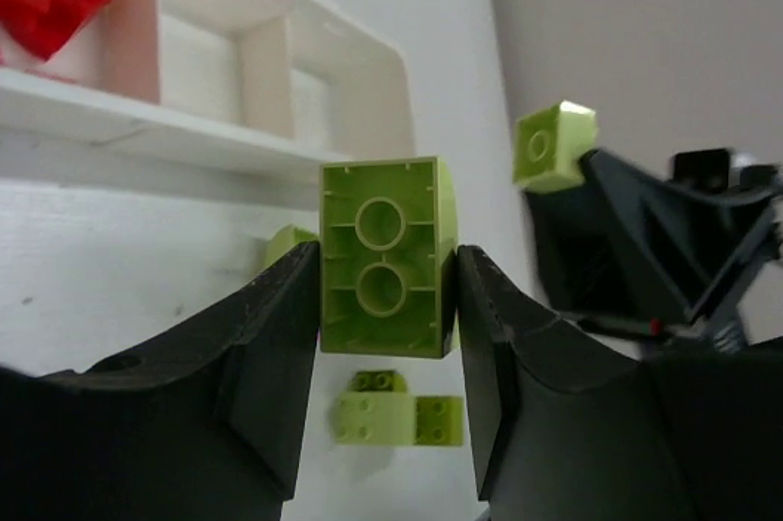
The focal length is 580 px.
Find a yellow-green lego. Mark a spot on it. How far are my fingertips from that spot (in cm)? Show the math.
Where the fingertips would meet: at (397, 256), depth ~ 14.9 cm
Yellow-green lego: at (554, 136), depth ~ 23.7 cm
Forward = object depth - fingertip depth = 23.7 - 14.9 = 8.8 cm
Right of the fingertips ~ 6.1 cm
Down from the fingertips ~ -3.9 cm
Distance = sqrt(forward**2 + right**2 + down**2) = sqrt(8.8**2 + 6.1**2 + (-3.9)**2) = 11.4 cm
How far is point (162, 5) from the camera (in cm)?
29.3
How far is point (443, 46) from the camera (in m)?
0.644
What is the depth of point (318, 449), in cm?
34.9
